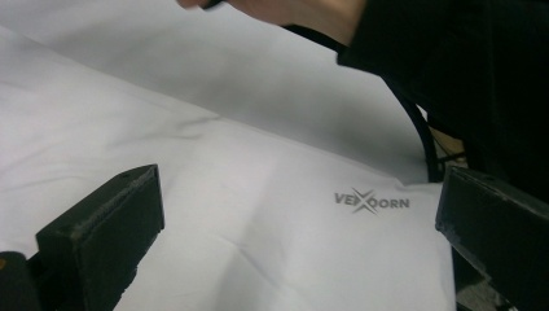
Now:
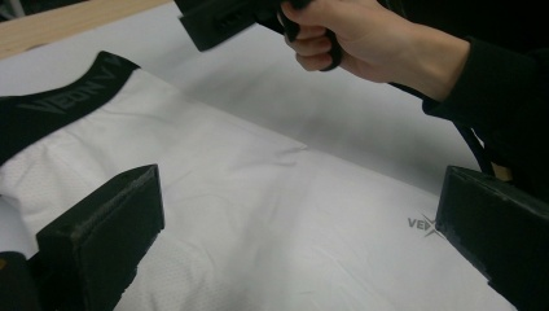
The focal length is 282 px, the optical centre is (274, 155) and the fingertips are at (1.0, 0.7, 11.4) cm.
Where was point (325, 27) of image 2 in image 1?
out of view
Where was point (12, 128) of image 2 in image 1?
out of view
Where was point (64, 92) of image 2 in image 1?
out of view
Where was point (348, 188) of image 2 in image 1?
[266, 162]
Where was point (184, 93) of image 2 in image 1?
[52, 50]
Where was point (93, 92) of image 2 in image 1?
out of view
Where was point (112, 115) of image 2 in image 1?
out of view
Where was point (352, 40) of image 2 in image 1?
out of view
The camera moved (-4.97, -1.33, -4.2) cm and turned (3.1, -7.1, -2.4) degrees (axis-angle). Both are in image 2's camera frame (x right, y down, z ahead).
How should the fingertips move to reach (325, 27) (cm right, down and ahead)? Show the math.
Same point in image 1: out of view, so can't triangulate
Depth ≈ 22.9 cm
Right of the camera = (x − centre x) × depth / focal length = (325 − 274) × 22.9 / 282 = 4.1 cm
Down from the camera = (y − centre y) × depth / focal length = (27 − 155) × 22.9 / 282 = -10.4 cm
From the fingertips = (right, down, depth) − fingertips = (4.1, -10.4, 22.9) − (1.0, 0.7, 11.4) = (3.1, -11.1, 11.5) cm
Between the fingers? no
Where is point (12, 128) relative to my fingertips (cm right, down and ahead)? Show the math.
Same point in image 1: out of view, so can't triangulate
Depth ≈ 17.6 cm
Right of the camera = (x − centre x) × depth / focal length = (12 − 274) × 17.6 / 282 = -16.4 cm
Down from the camera = (y − centre y) × depth / focal length = (128 − 155) × 17.6 / 282 = -1.7 cm
From the fingertips = (right, down, depth) − fingertips = (-16.4, -1.7, 17.6) − (1.0, 0.7, 11.4) = (-17.4, -2.4, 6.2) cm
Between the fingers? no
